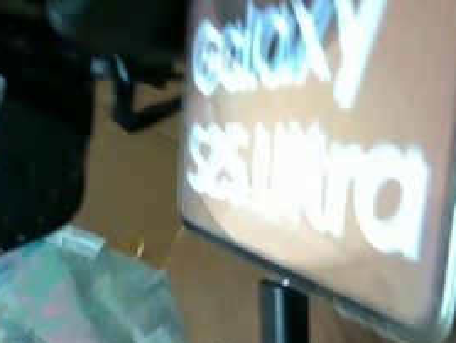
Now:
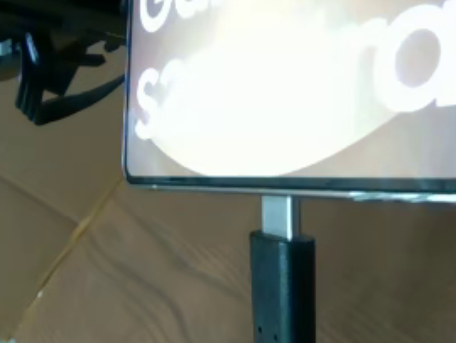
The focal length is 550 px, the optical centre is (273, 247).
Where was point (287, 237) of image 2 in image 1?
moved
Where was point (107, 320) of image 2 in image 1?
hidden
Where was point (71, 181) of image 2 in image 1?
hidden
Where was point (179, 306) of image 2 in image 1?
hidden
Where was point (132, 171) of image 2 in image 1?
moved
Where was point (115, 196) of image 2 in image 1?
hidden
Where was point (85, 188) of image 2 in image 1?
hidden
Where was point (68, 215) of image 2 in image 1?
hidden
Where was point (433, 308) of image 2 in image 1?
out of view
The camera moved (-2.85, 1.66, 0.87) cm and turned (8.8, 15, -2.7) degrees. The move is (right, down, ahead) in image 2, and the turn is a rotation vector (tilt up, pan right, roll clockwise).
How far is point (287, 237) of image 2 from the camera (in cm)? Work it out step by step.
Same point in image 1: it moved, so can't triangulate
Depth by eye ≈ 8.7 cm
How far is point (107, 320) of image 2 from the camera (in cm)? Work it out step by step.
Same point in image 1: hidden, so can't triangulate
Depth by eye ≈ 64.7 cm
